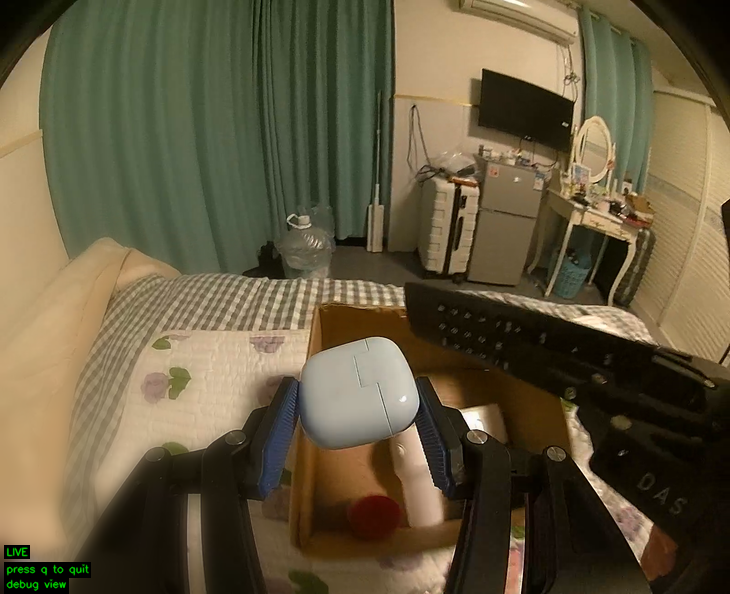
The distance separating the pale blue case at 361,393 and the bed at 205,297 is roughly 39.8 centimeters.
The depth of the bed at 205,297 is 41.2 centimeters.
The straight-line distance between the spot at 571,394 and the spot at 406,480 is 17.7 centimeters.
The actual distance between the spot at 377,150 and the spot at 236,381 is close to 192.3 centimeters.
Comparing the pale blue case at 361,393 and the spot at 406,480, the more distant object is the spot at 406,480.
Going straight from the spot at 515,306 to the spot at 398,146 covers 191.5 centimeters.
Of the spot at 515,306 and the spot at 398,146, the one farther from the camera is the spot at 398,146.
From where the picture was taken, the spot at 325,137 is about 170.9 centimeters away.
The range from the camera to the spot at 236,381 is 29.8 centimeters.
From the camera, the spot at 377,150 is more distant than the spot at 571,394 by 167.0 centimeters.
